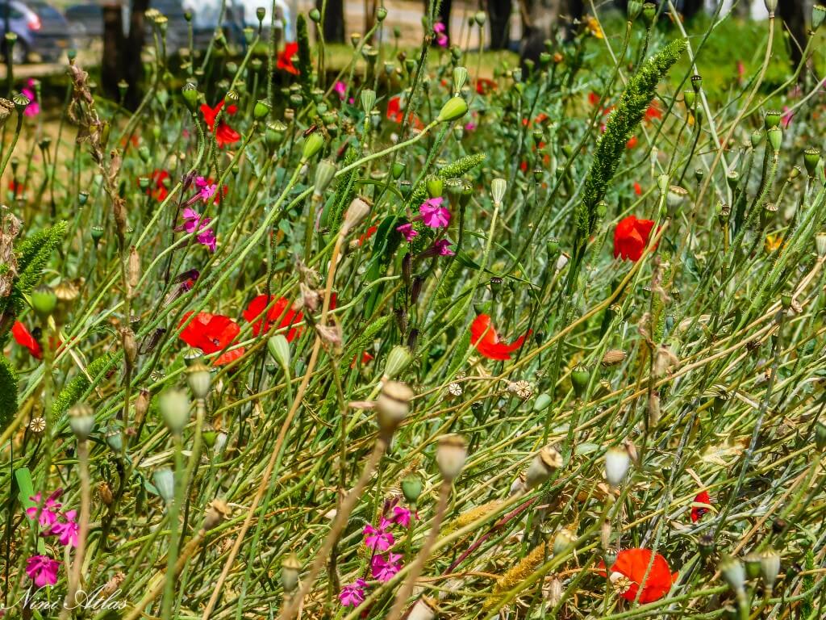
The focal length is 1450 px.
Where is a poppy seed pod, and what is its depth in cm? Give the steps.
Pixel: (392, 406)
Edge pixels: (384, 435), (400, 382)
Size in the image = sqrt((400 - 384)^2 + (435 - 382)^2) = 55 px
Physical size ≈ 1.9 cm
Distance from the camera = focal length * physical size / size in the image = 1450 * 1.9 / 55 = 50.1 cm
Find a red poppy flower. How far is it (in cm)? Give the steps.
Pixel: (638, 574)
Edge pixels: (599, 562), (669, 588)
Size in the image = sqrt((669 - 599)^2 + (588 - 562)^2) = 75 px
Physical size ≈ 3.8 cm
Distance from the camera = focal length * physical size / size in the image = 1450 * 3.8 / 75 = 73.5 cm
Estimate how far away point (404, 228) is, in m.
0.782
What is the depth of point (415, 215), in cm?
79.0
